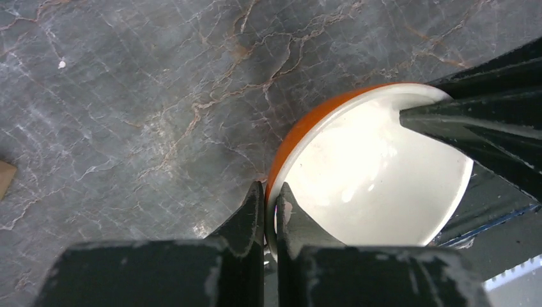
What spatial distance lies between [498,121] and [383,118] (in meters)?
0.064

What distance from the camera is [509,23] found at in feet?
0.703

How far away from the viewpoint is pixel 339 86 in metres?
0.197

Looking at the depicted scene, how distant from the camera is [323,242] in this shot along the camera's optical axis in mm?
74

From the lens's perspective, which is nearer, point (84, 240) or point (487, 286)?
point (84, 240)

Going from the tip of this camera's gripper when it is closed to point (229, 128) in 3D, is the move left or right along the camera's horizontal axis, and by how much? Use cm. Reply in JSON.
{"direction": "left", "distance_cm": 2.9}

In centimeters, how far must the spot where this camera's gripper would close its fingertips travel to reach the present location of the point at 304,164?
2.8

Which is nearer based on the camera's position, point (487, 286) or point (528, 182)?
point (528, 182)

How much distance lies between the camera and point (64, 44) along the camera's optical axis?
0.160 meters

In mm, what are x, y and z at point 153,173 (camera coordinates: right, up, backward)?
(-81, -13, -183)

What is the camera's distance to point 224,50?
0.583 ft

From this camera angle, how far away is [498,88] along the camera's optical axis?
0.107m

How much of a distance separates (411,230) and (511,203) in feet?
0.485

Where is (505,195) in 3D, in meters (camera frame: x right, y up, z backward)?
(0.204, -0.036, -0.242)

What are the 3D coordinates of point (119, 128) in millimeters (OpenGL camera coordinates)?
(-99, 17, -174)

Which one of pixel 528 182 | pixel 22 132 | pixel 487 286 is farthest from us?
pixel 487 286

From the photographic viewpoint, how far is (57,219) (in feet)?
0.579

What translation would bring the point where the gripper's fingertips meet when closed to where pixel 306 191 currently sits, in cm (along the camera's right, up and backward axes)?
(2.1, -0.4, -2.0)

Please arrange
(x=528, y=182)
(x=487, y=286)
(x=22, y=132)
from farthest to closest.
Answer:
(x=487, y=286), (x=22, y=132), (x=528, y=182)

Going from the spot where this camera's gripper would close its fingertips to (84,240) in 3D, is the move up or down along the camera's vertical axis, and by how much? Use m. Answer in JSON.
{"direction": "down", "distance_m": 0.039}

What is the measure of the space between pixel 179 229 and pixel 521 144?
19.1cm

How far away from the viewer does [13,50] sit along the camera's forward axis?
0.156m

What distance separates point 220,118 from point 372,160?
10.2 cm

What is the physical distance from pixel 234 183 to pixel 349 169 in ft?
0.261

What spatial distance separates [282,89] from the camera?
189 mm

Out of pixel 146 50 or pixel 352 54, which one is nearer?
pixel 146 50

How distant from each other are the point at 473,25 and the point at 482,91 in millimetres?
137
